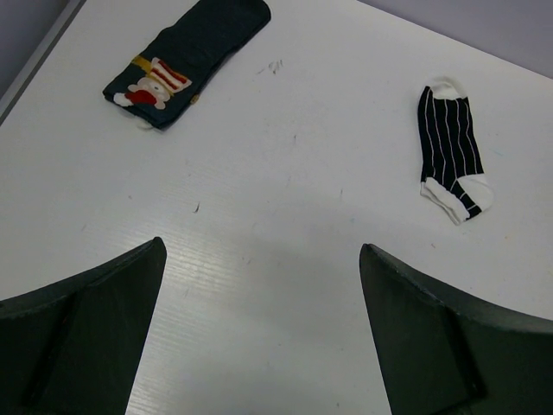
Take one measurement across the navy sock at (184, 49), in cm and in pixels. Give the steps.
Real span ≈ 8.3 cm
Opposite edges: (164, 29), (211, 76)
Span in pixels = sqrt((211 - 164)^2 + (76 - 29)^2) = 66 px
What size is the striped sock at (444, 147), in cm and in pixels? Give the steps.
Real span ≈ 18.8 cm
Opposite edges: (429, 85), (463, 221)
Span in pixels = sqrt((463 - 429)^2 + (221 - 85)^2) = 140 px
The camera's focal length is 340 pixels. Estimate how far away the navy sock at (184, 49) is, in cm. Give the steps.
Depth = focal length * real span / span in pixels = 340 * 8.3 / 66 = 42.8 cm
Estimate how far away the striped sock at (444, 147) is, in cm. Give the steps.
Depth = focal length * real span / span in pixels = 340 * 18.8 / 140 = 45.7 cm
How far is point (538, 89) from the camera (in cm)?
51.8
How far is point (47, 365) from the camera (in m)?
0.07
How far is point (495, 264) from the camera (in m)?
0.41
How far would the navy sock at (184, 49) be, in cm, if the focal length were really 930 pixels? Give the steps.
Depth = focal length * real span / span in pixels = 930 * 8.3 / 66 = 117.0 cm
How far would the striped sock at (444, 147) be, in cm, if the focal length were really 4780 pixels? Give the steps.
Depth = focal length * real span / span in pixels = 4780 * 18.8 / 140 = 641.9 cm
